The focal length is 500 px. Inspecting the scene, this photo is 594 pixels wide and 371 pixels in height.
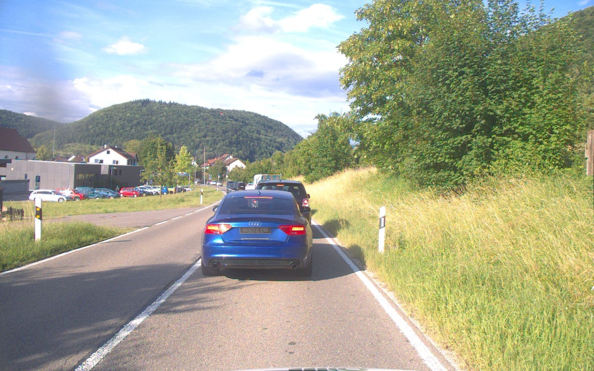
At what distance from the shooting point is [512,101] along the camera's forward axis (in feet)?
56.2

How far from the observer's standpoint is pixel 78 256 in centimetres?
1001

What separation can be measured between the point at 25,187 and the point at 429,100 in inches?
3079

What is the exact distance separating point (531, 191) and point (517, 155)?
6.39 meters

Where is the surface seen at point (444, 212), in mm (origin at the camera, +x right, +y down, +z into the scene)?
(3649, 728, 12769)

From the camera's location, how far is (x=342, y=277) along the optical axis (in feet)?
27.4

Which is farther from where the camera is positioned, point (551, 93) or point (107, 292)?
point (551, 93)

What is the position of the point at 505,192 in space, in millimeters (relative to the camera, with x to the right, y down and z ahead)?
(5018, 235, 12298)

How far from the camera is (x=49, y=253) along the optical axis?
10.1 meters

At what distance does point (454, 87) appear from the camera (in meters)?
17.5

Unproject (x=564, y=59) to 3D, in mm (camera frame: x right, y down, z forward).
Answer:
(8443, -3784, 16060)

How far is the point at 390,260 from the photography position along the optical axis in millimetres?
9114

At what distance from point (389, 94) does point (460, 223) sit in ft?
48.8

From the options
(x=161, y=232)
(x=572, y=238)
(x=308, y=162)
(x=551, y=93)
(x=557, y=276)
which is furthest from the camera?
(x=308, y=162)

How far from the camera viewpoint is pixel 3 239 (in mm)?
9915

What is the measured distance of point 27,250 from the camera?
388 inches

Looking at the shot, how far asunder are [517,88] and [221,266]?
13381mm

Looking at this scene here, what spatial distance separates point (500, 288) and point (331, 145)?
165ft

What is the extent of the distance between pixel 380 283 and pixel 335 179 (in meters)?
42.2

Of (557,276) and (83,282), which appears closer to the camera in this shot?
(557,276)

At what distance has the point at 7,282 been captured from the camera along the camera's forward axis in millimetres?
7447

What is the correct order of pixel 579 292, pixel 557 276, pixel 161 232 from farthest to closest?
pixel 161 232, pixel 557 276, pixel 579 292
